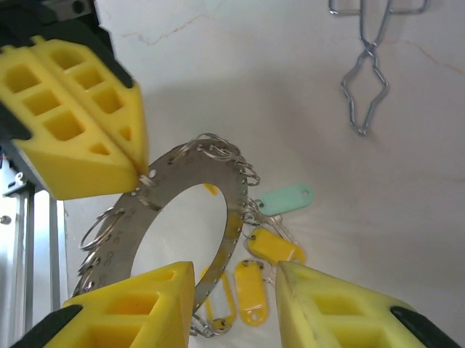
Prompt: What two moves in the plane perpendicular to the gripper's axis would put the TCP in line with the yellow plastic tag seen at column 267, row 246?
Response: Right 3 centimetres / down 8 centimetres

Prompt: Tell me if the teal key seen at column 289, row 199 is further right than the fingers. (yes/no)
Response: Yes

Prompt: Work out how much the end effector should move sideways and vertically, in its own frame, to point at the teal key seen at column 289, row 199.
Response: Right 5 centimetres / down 6 centimetres

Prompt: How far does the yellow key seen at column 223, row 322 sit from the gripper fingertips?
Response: 15 centimetres

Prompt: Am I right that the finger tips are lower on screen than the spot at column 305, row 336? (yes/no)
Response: No

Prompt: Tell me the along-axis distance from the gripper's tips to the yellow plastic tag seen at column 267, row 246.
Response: 11 centimetres

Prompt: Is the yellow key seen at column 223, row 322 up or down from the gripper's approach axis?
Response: Down

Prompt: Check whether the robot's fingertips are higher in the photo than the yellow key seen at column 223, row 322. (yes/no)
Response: Yes

